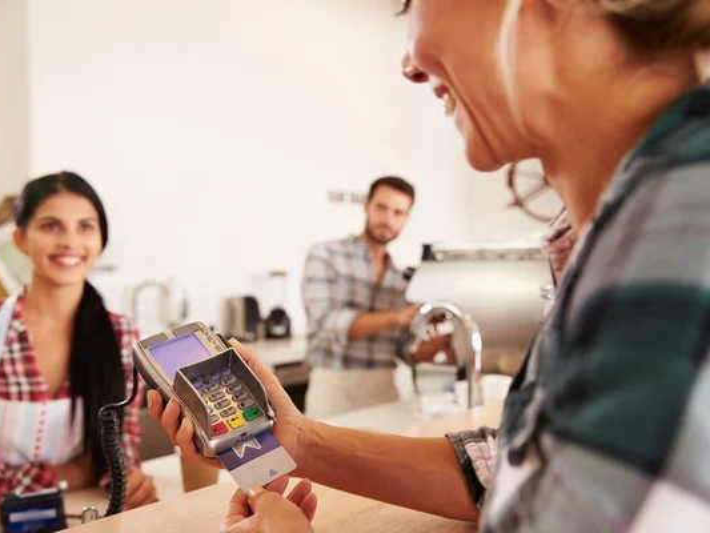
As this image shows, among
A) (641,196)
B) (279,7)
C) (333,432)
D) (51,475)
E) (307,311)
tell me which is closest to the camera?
(641,196)

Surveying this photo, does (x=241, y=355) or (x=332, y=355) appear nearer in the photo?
(x=241, y=355)

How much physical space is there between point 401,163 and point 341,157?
2.25 feet

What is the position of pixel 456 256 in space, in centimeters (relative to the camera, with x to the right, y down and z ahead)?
(33, -3, 209)

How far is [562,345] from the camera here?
0.38 metres

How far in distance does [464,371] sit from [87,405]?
1.13m

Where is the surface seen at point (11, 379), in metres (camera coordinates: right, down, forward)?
(-0.87, 0.29, 1.66)

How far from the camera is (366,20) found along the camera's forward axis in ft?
15.9

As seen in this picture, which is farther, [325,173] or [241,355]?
[325,173]

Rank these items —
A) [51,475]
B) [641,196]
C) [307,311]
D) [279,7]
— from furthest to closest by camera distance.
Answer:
[279,7]
[307,311]
[51,475]
[641,196]

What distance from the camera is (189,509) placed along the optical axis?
84 centimetres

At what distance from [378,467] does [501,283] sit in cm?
115

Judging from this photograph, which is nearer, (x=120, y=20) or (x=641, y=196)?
(x=641, y=196)

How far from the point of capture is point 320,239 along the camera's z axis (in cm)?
455

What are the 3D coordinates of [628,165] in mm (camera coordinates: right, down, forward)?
(169, -62, 399)

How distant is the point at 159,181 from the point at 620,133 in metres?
3.39

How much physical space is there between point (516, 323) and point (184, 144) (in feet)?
8.22

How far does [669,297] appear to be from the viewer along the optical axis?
1.05 feet

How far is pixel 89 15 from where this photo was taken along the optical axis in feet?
10.8

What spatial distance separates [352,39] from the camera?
186 inches

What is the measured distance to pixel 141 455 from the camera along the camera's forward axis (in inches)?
125

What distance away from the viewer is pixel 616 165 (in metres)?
0.50

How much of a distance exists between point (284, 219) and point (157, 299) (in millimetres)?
1017
